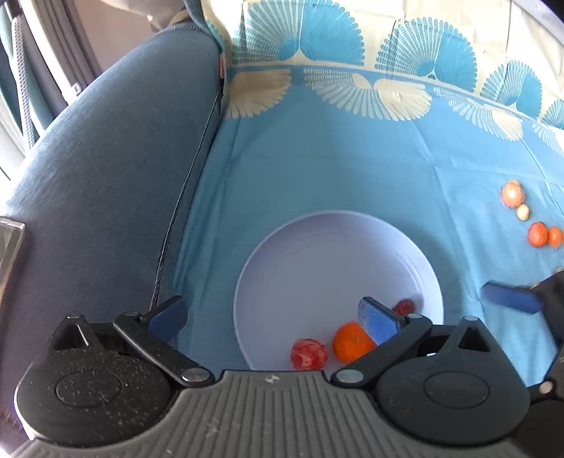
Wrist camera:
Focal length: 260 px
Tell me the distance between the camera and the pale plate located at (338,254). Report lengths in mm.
262mm

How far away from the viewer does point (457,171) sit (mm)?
327mm

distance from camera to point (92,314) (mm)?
144mm

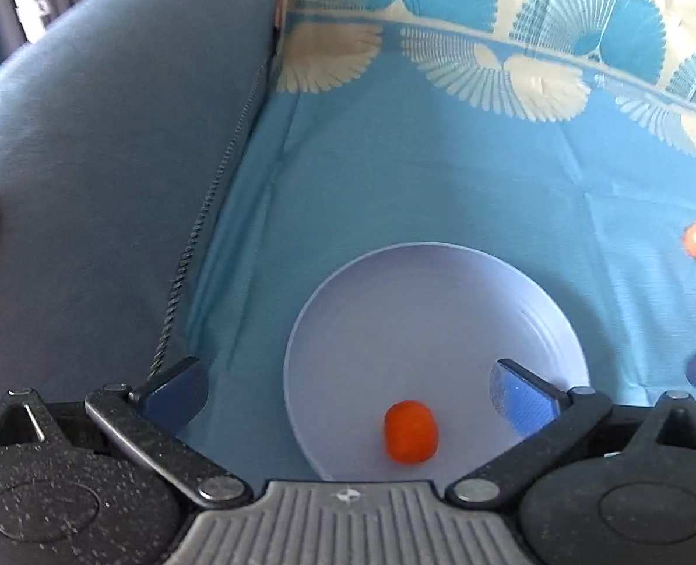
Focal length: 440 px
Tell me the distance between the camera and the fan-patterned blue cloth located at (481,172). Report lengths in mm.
397mm

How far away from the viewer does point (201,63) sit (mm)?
296mm

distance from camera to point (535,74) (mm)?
499mm

